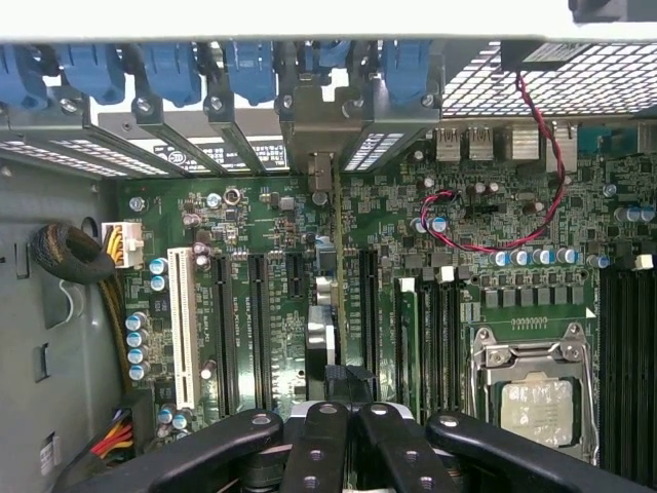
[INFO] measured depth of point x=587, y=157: 9.2 in.
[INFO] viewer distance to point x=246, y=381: 9.0 in.
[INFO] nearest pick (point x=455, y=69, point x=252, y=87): Point x=252, y=87.
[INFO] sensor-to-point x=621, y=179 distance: 9.3 in.
